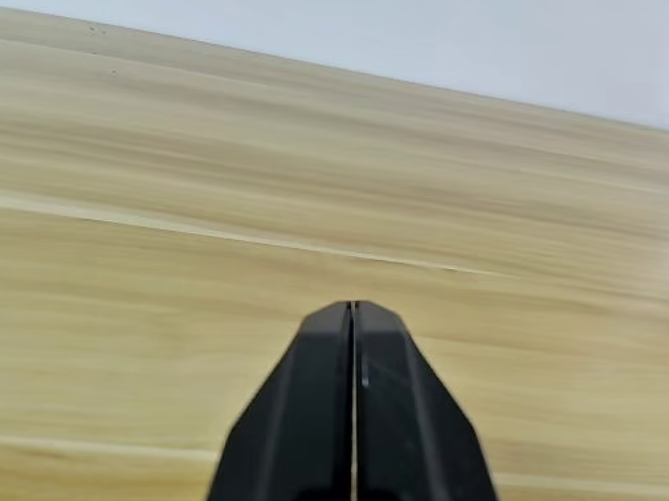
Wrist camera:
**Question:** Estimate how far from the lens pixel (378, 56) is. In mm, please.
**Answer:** 553 mm

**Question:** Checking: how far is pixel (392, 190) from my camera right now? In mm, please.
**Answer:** 294 mm

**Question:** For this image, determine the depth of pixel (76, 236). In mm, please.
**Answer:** 186 mm

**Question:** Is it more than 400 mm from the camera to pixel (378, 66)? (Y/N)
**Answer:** Y

